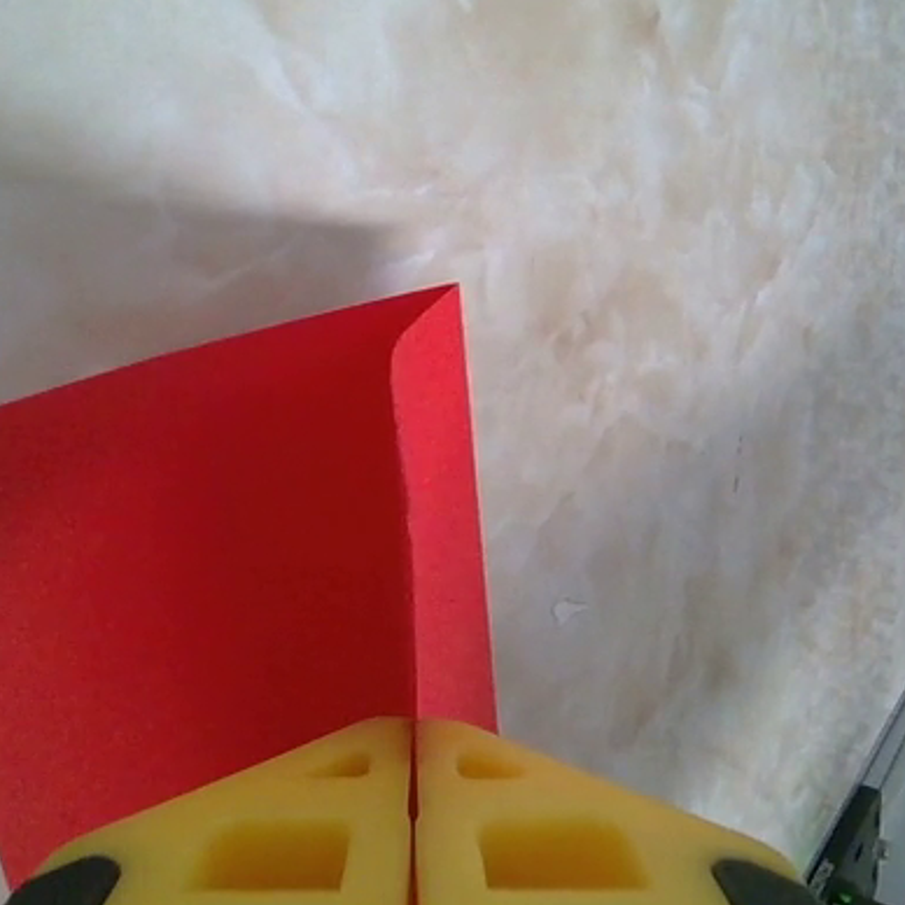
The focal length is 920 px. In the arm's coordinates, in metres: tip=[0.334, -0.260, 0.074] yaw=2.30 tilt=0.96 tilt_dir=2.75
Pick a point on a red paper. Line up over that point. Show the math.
Red paper: at (197, 560)
Spot straight below the gripper: (187, 683)
Offset right in the image ≈ 0.001 m
Offset up in the image ≈ 0.016 m
Image right, in the arm's axes = (cos(yaw), sin(yaw)) = (cos(2.30), sin(2.30)) = (-0.666, 0.746)
Image up, in the arm's axes = (-sin(yaw), cos(yaw)) = (-0.746, -0.666)
Move = offset right × image right + offset up × image up = 0.001 × (-0.666, 0.746) + 0.016 × (-0.746, -0.666) = (-0.013, -0.010) m
New position = tip + move = (0.334, -0.260) + (-0.013, -0.010) = (0.321, -0.270) m
Length of the move = √((-0.013)² + (-0.010)²) = 0.016 m
Lined up already (within 0.02 m)? 0.016 < 0.02, so yes
